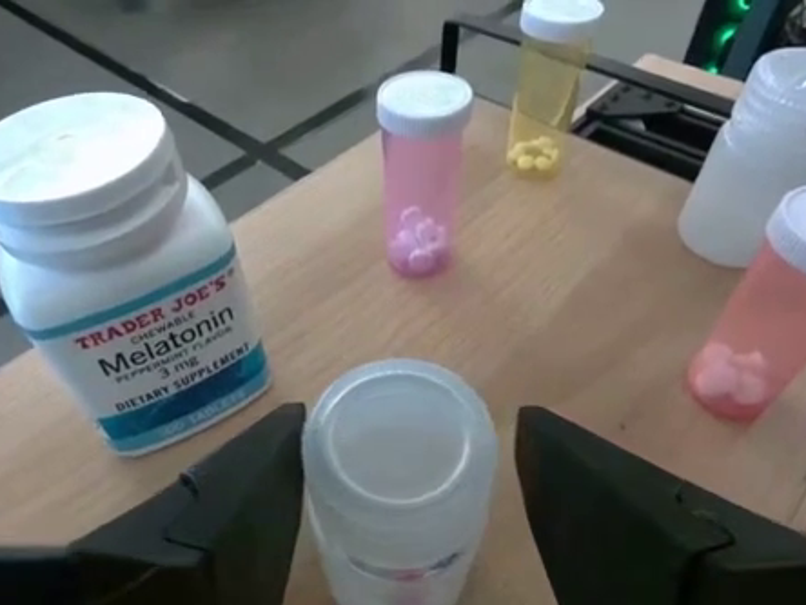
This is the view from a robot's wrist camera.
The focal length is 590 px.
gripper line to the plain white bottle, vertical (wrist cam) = Up by 53 millimetres
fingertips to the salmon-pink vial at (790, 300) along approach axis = 28 millimetres
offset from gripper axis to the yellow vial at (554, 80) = Right by 56 millimetres, up by 68 millimetres
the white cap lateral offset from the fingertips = Left by 5 millimetres
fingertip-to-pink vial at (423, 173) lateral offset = Right by 6 millimetres
